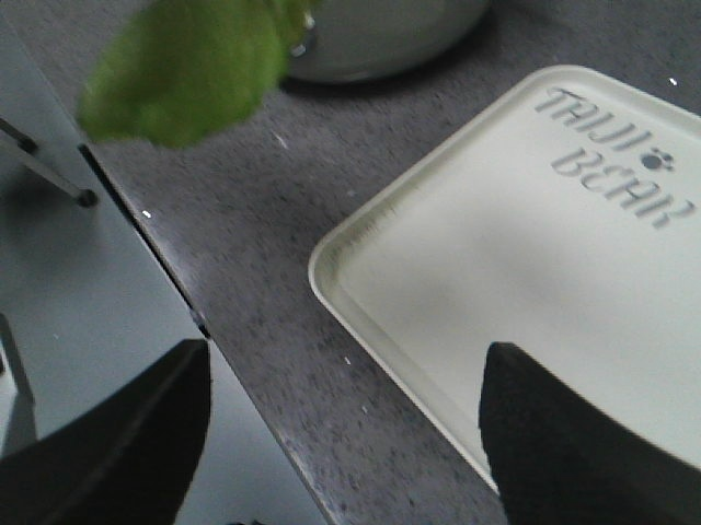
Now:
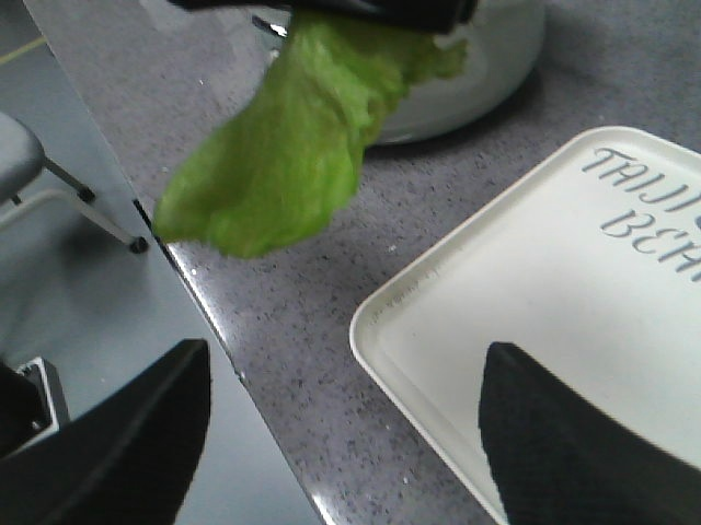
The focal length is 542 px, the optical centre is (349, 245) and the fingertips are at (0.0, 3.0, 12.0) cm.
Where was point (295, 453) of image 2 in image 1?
[256, 388]
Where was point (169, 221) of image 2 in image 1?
[96, 114]
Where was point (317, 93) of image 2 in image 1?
out of view
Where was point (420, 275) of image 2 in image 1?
[377, 213]
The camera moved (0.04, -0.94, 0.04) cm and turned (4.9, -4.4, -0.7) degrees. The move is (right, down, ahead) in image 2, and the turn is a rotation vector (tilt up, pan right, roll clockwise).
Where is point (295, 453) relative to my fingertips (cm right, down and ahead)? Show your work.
In image 1: (256, 388)
Lens distortion: small, but the shift is too small to rely on once the turn is undone
Depth ≈ 31.7 cm
Right of the camera = (x - centre x) × depth / focal length = (295 - 349) × 31.7 / 542 = -3.2 cm
Down from the camera = (y - centre y) × depth / focal length = (453 - 245) × 31.7 / 542 = 12.2 cm
From the fingertips = (right, down, depth) - fingertips = (-3.2, 12.2, 31.7) - (0.0, 3.0, 12.0) = (-3.2, 9.2, 19.7) cm
Between the fingers? no
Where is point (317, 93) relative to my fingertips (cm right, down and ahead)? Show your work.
In image 1: out of view, so can't triangulate
Depth ≈ 15.5 cm
Right of the camera = (x - centre x) × depth / focal length = (317 - 349) × 15.5 / 542 = -0.9 cm
Down from the camera = (y - centre y) × depth / focal length = (93 - 245) × 15.5 / 542 = -4.3 cm
From the fingertips = (right, down, depth) - fingertips = (-0.9, -4.3, 15.5) - (0.0, 3.0, 12.0) = (-0.9, -7.3, 3.5) cm
Between the fingers? no
